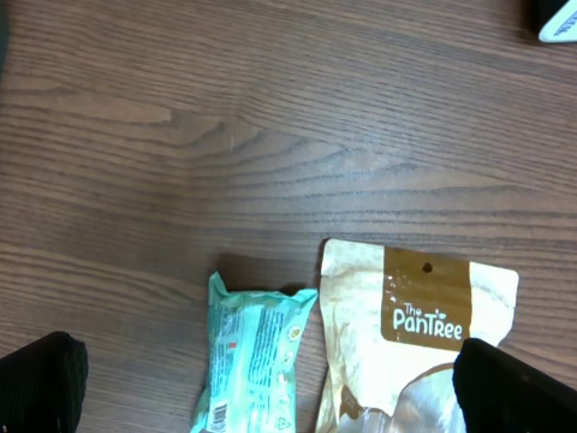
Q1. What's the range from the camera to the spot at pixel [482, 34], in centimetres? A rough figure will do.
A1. The depth is 30 centimetres.

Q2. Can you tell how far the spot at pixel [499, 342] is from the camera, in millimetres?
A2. Roughly 313 millimetres from the viewpoint.

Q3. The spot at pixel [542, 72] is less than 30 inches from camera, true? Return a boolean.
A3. true

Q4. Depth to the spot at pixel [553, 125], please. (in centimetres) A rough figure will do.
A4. It's roughly 31 centimetres from the lens.

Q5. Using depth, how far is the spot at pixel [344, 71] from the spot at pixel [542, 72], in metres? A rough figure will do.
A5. Close to 0.15 metres.

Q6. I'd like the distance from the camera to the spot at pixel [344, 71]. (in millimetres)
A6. Roughly 291 millimetres.

